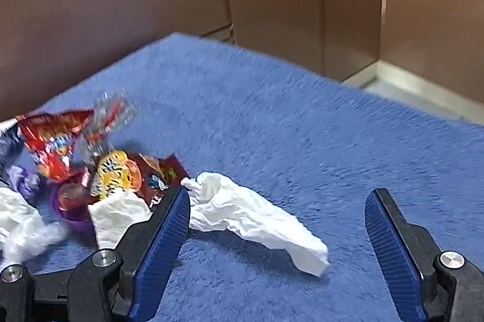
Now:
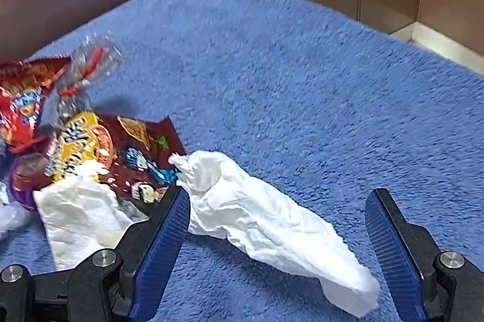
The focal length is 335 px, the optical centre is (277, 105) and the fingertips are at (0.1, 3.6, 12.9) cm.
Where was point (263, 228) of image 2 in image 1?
[250, 216]
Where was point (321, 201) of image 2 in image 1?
[288, 205]
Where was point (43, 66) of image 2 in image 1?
[71, 116]
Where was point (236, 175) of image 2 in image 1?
[231, 185]
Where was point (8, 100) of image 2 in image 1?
[44, 143]
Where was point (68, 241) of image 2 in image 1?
[112, 241]
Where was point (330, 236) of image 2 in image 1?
[293, 219]
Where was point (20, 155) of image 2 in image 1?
[59, 185]
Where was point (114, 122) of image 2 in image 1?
[138, 157]
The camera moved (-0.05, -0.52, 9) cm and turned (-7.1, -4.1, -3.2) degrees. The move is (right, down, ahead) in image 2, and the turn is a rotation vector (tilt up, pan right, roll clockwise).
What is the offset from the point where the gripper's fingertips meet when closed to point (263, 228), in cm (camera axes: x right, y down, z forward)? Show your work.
Same point in image 1: (250, 216)
Lens distortion: small
With the camera's turn undone = (250, 216) rotated by (7.1, 4.1, 3.2) degrees = (270, 170)
Shift in y = 170 − 228 = -58 px
Pixels from centre = 170 − 105 = 65 px
Depth = (focal length × move down − pixels from centre × move ahead) / shift = (335 × (-0.52) − 65 × 9) / (-58) = (-174.2 − 585) / (-58) = -759.2 / (-58) = 13.1 cm
Right of the camera ≈ -0.6 cm
Down from the camera ≈ 5.1 cm
Offset = (right, down, depth) − fingertips = (-0.6, 5.1, 13.1) − (0.1, 3.6, 12.9) = (-0.7, 1.5, 0.2) cm
Between the fingers? maybe
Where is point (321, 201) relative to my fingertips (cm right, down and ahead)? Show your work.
Same point in image 1: (288, 205)
Lens distortion: small
With the camera's turn undone = (288, 205) rotated by (7.1, 4.1, 3.2) degrees = (307, 163)
Shift in y = 163 − 201 = -38 px
Pixels from centre = 163 − 105 = 58 px
Depth = (focal length × move down − pixels from centre × move ahead) / shift = (335 × (-0.52) − 58 × 9) / (-38) = (-174.2 − 522) / (-38) = -696.2 / (-38) = 18.3 cm
Right of the camera ≈ 2.5 cm
Down from the camera ≈ 5.4 cm
Offset = (right, down, depth) − fingertips = (2.5, 5.4, 18.3) − (0.1, 3.6, 12.9) = (2.4, 1.8, 5.4) cm
Between the fingers? no
